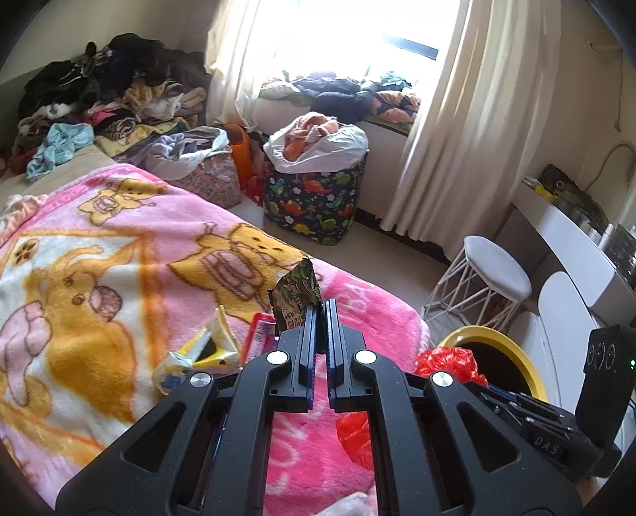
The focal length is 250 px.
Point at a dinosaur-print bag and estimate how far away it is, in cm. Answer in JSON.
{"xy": [314, 205], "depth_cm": 116.7}
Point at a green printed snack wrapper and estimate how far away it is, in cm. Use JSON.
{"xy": [297, 291], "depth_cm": 12.8}
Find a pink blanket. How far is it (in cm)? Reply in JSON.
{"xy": [124, 264], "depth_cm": 28.8}
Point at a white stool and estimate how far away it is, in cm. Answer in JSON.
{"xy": [482, 258], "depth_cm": 73.7}
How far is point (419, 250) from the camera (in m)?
1.486
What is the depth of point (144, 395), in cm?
16.2
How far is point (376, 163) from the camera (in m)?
1.338
